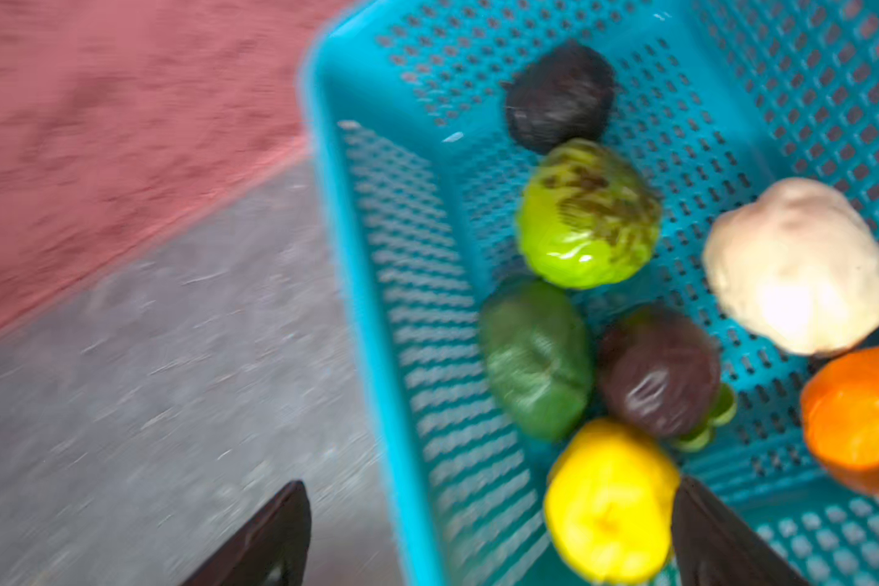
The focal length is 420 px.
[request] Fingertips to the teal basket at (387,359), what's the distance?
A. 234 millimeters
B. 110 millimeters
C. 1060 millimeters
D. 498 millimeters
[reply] B.
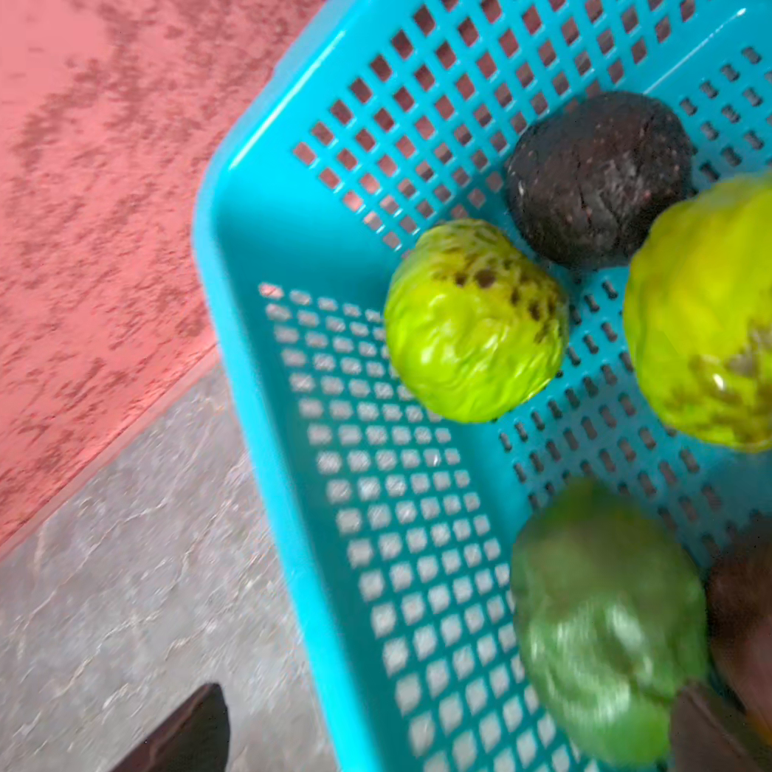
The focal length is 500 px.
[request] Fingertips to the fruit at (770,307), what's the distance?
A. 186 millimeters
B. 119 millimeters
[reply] B.
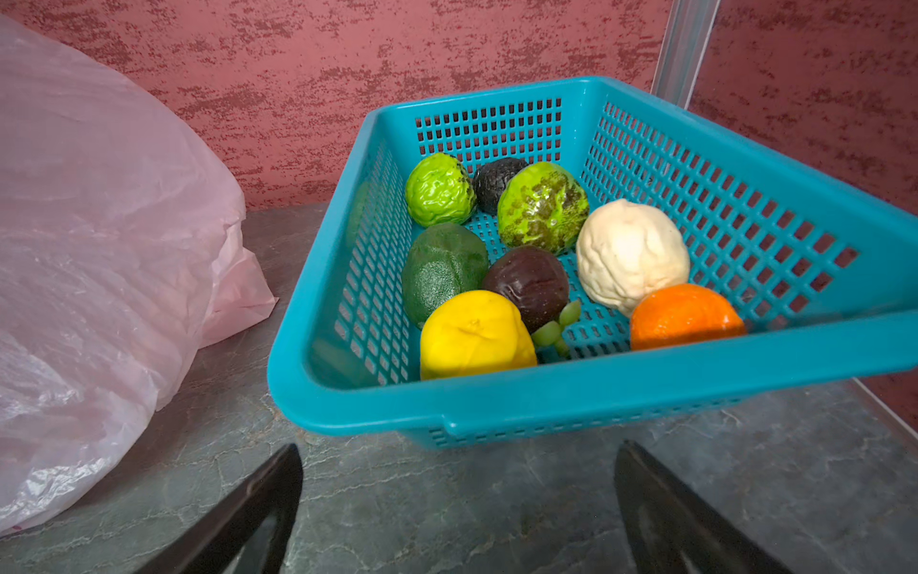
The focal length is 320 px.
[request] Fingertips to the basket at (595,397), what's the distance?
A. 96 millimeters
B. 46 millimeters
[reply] B.
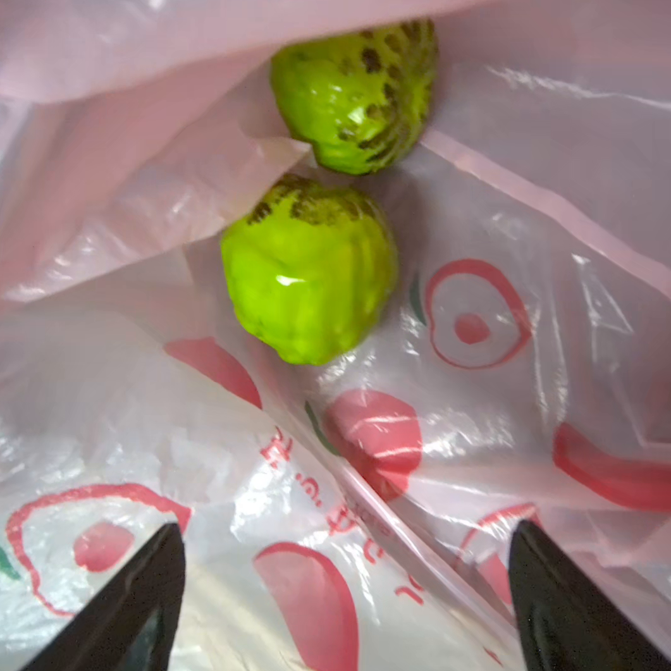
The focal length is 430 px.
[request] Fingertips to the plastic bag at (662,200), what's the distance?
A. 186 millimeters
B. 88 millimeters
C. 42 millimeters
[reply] A.
